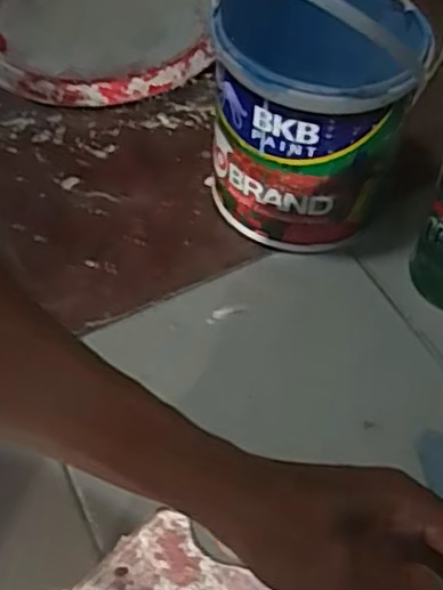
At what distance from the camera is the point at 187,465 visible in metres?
0.351

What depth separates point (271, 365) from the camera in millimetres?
596

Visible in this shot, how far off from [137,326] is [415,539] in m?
0.344

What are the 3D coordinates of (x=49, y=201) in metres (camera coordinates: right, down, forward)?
(-0.166, -0.092, 0.703)

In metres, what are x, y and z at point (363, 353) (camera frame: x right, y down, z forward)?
(0.121, 0.049, 0.594)

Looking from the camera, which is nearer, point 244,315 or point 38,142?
point 244,315

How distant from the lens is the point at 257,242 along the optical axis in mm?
658

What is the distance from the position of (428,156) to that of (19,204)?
40.9 centimetres

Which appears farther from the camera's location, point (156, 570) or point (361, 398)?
point (361, 398)

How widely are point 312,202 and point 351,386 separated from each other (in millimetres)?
158

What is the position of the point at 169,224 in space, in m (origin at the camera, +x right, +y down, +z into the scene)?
(-0.049, -0.068, 0.679)

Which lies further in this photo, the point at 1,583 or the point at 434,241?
the point at 434,241

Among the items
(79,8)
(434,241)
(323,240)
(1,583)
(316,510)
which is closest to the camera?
(316,510)

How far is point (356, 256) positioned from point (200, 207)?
0.161 m

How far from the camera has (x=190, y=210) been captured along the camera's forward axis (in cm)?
68.9

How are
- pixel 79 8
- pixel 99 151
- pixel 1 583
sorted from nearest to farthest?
pixel 1 583
pixel 99 151
pixel 79 8

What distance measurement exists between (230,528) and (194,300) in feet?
1.004

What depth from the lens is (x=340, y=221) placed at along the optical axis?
2.055ft

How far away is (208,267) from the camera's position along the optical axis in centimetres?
64.9

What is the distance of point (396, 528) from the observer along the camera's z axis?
1.065ft

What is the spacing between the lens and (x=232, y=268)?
25.39 inches

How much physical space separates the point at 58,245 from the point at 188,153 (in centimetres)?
16.8

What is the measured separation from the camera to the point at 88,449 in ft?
1.186
